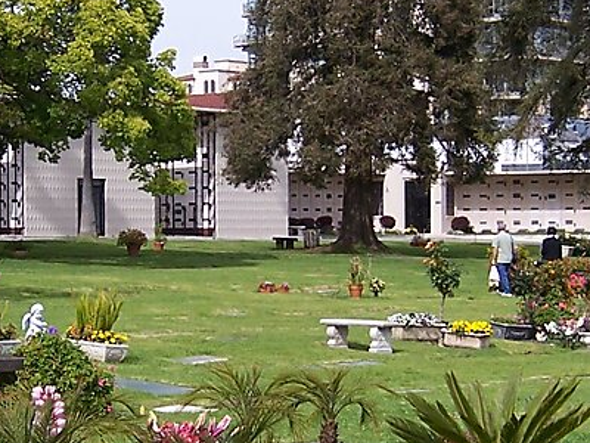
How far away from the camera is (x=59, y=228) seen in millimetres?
56015

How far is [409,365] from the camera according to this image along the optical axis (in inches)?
727

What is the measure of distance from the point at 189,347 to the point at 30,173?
3665 cm

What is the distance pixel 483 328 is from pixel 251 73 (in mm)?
27951

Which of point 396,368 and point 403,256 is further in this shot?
point 403,256

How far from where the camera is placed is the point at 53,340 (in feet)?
42.1

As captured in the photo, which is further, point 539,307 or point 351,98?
point 351,98

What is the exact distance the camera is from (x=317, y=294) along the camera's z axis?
103 ft

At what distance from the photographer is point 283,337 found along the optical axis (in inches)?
854

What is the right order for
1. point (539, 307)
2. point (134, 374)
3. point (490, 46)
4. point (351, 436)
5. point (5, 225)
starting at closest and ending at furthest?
point (351, 436)
point (134, 374)
point (539, 307)
point (490, 46)
point (5, 225)

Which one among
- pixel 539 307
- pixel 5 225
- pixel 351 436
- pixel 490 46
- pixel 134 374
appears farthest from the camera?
pixel 5 225

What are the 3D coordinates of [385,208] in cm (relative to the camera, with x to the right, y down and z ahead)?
(456, -64, 8002)

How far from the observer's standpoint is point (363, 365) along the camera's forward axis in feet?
59.7

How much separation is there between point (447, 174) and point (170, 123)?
21.6 meters

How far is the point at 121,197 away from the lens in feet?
191

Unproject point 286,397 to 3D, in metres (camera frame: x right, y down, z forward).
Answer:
(-0.05, 1.05, 9.31)

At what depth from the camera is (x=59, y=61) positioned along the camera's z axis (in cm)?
3645

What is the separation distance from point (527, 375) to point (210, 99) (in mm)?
58446

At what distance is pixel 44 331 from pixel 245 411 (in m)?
5.57

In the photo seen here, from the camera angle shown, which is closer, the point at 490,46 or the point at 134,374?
the point at 134,374

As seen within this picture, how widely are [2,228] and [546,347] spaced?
36.4 m

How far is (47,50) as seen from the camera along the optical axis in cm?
3723

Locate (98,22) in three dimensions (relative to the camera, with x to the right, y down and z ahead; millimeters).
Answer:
(-4769, -4818, 37503)
